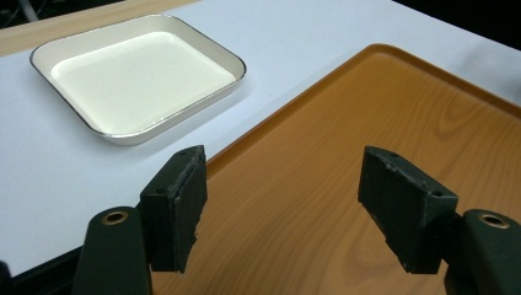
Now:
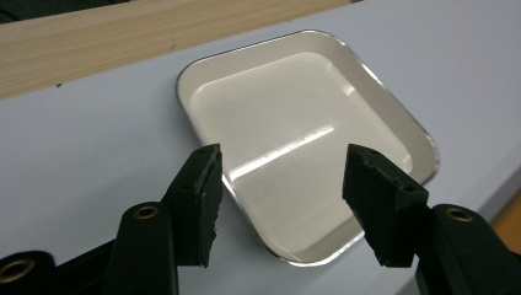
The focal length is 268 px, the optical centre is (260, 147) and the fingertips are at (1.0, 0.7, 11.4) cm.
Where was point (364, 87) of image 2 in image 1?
[200, 45]
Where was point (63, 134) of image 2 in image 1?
out of view
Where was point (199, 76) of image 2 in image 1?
[57, 55]
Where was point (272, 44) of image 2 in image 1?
[120, 27]
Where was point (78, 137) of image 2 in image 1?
out of view
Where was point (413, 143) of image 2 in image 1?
[235, 68]
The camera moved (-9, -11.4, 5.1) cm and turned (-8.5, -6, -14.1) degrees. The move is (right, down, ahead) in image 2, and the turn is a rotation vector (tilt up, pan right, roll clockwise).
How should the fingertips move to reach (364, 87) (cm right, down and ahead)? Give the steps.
Same point in image 1: (200, 45)
Lens distortion: small
Without the rotation = (200, 45) rotated by (8.5, 6, 14.1) degrees = (258, -11)
Shift in x = 258 − 364 = -106 px
Pixels from centre = 258 − 260 = -2 px
Depth = (focal length × move right − pixels from centre × move ahead) / shift = (268 × (-9) − (-2) × 5.1) / (-106) = (-2412 − (-10.2)) / (-106) = -2401.8 / (-106) = 22.7 cm
Right of the camera = (x − centre x) × depth / focal length = (364 − 260) × 22.7 / 268 = 8.8 cm
Down from the camera = (y − centre y) × depth / focal length = (87 − 147) × 22.7 / 268 = -5.1 cm
Offset = (right, down, depth) − fingertips = (8.8, -5.1, 22.7) − (1.0, 0.7, 11.4) = (7.8, -5.8, 11.3) cm
Would the fingertips close on that exact spot? no
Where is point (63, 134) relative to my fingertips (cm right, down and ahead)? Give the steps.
Same point in image 1: out of view, so can't triangulate
Depth by eye ≈ 16.5 cm
Right of the camera ≈ -12.3 cm
Down from the camera ≈ -0.8 cm
Offset = (right, down, depth) − fingertips = (-12.3, -0.8, 16.5) − (1.0, 0.7, 11.4) = (-13.3, -1.5, 5.1) cm
Would the fingertips close on that exact spot? no
